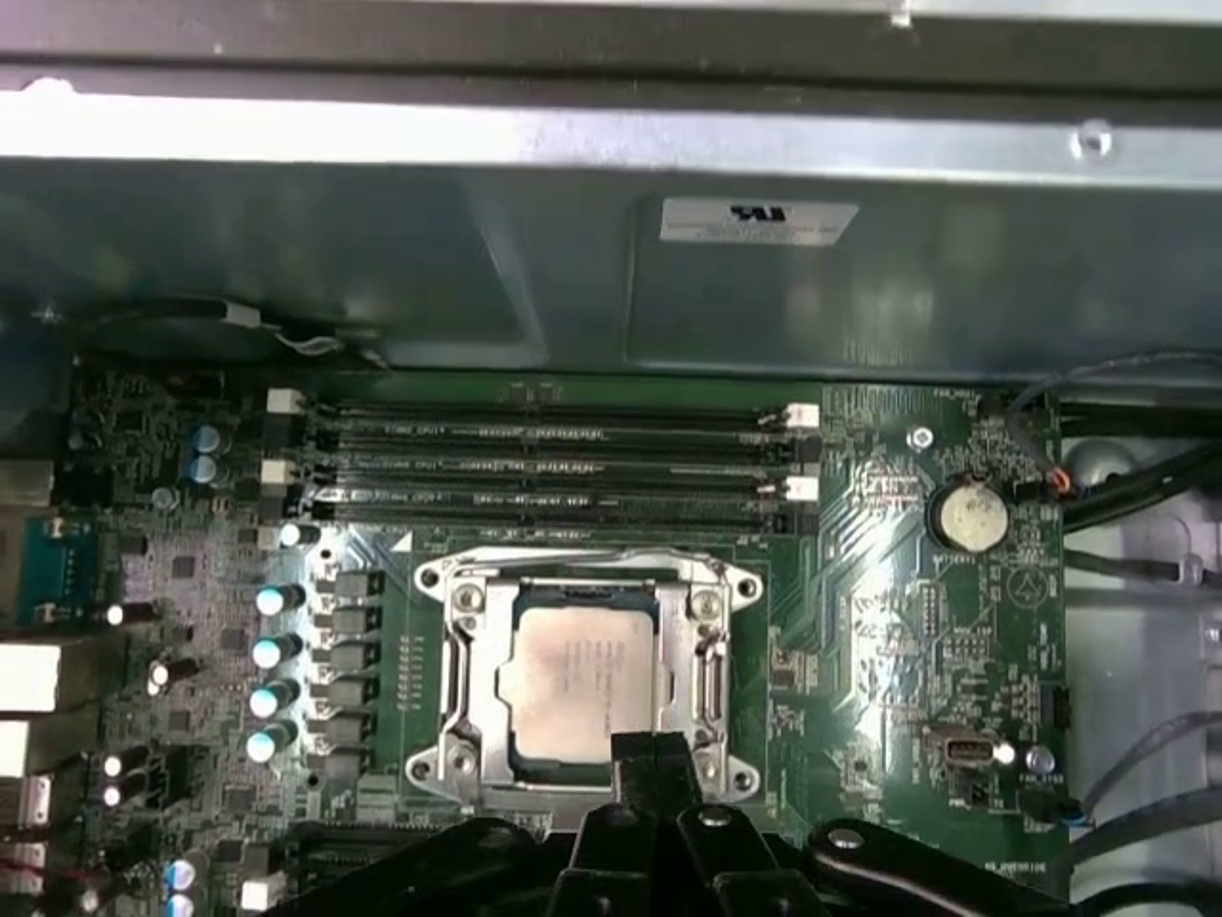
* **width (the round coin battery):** 23mm
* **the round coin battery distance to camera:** 222mm
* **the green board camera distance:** 225mm
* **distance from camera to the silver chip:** 215mm
